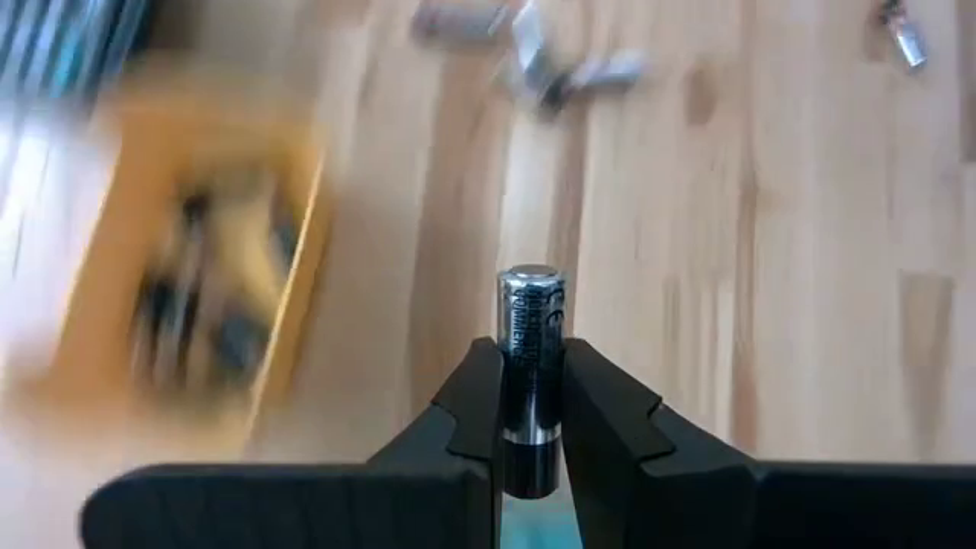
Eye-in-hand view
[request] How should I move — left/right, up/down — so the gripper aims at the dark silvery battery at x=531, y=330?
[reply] 0.003 metres left and 0.015 metres up, roughly.
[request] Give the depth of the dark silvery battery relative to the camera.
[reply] Looks like 0.092 metres.
